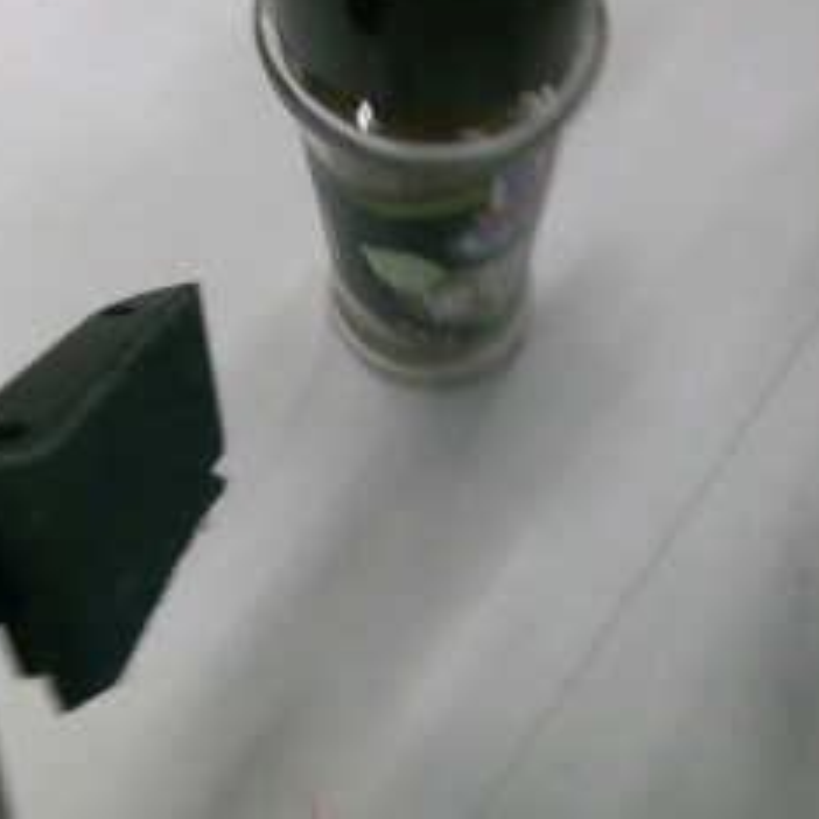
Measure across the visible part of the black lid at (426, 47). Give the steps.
True span ≈ 3.1 cm
Opposite edges: (288, 47), (575, 47)
Span in pixels = 575 - 288 = 287 px
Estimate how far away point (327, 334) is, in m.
0.160
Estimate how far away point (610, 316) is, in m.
0.166
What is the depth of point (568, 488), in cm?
15.2
